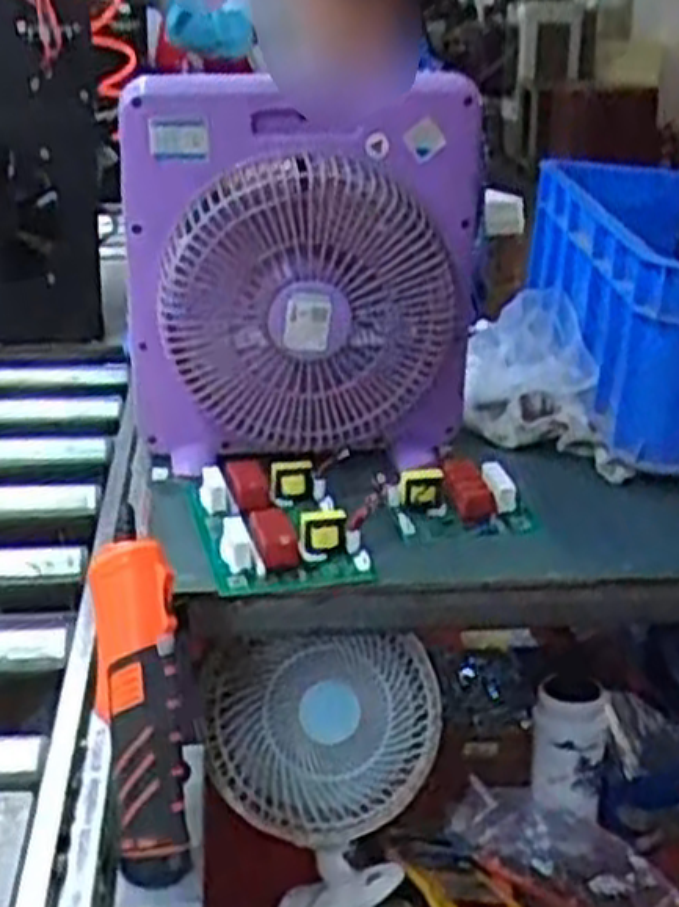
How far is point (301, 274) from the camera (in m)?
1.032
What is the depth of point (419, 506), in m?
0.990
